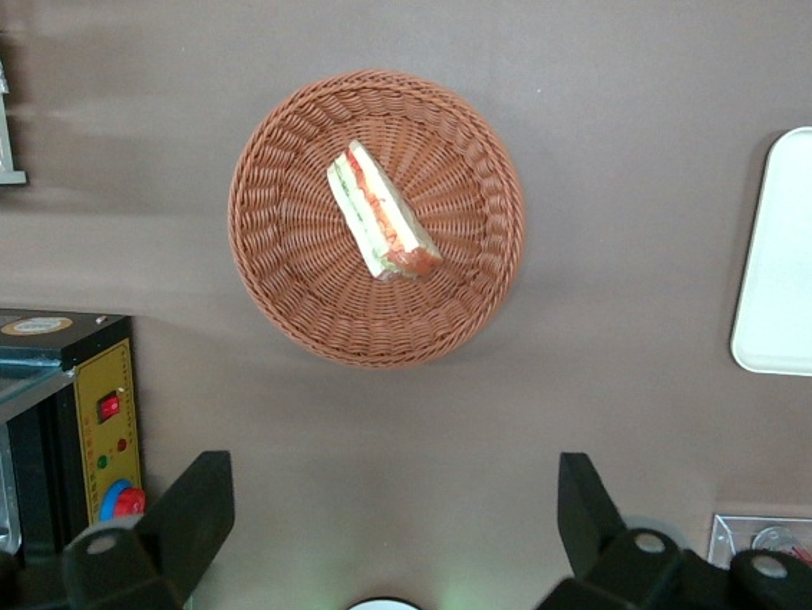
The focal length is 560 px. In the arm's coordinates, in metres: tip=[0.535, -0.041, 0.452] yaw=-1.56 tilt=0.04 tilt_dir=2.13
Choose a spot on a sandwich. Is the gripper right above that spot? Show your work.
Sandwich: at (380, 214)
Where the gripper would land: (441, 260)
Gap right in the image ≈ -0.052 m
Gap up in the image ≈ 0.050 m
Image right, in the arm's axes = (cos(yaw), sin(yaw)) = (cos(-1.56), sin(-1.56)) = (0.011, -1.000)
Image up, in the arm's axes = (-sin(yaw), cos(yaw)) = (1.000, 0.011)
Move = gap right · image right + gap up · image up = -0.052 · (0.011, -1.000) + 0.050 · (1.000, 0.011) = (0.049, 0.053) m
Target = tip + move = (0.535, -0.041) + (0.049, 0.053) = (0.584, 0.012) m
Distance to move = √(0.049² + 0.053²) = 0.072 m
Lined up (within 0.02 m)? 0.072 ≥ 0.02, so no
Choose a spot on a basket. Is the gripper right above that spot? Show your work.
Basket: at (287, 305)
Where the gripper would land: (441, 260)
Gap right in the image ≈ -0.163 m
Gap up in the image ≈ -0.049 m
Image right, in the arm's axes = (cos(yaw), sin(yaw)) = (cos(-1.56), sin(-1.56)) = (0.011, -1.000)
Image up, in the arm's axes = (-sin(yaw), cos(yaw)) = (1.000, 0.011)
Move = gap right · image right + gap up · image up = -0.163 · (0.011, -1.000) + (-0.049) · (1.000, 0.011) = (-0.051, 0.162) m
Target = tip + move = (0.535, -0.041) + (-0.051, 0.162) = (0.484, 0.121) m
Distance to move = √((-0.051)² + 0.162²) = 0.170 m
Lined up (within 0.02 m)? 0.170 ≥ 0.02, so no
